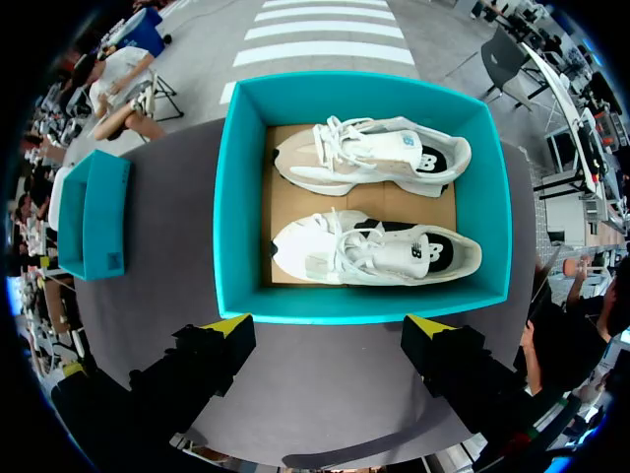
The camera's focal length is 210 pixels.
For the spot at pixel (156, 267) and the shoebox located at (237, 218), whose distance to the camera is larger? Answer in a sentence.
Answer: Comparing the shoebox located at (237, 218) and the spot at pixel (156, 267), the more distant object is the spot at pixel (156, 267).
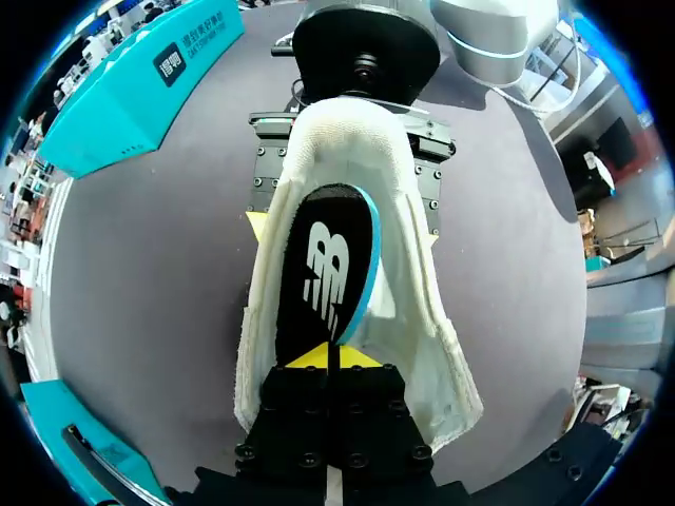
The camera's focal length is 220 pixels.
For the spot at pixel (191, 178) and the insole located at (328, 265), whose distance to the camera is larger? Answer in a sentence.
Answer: Comparing the insole located at (328, 265) and the spot at pixel (191, 178), the more distant object is the spot at pixel (191, 178).
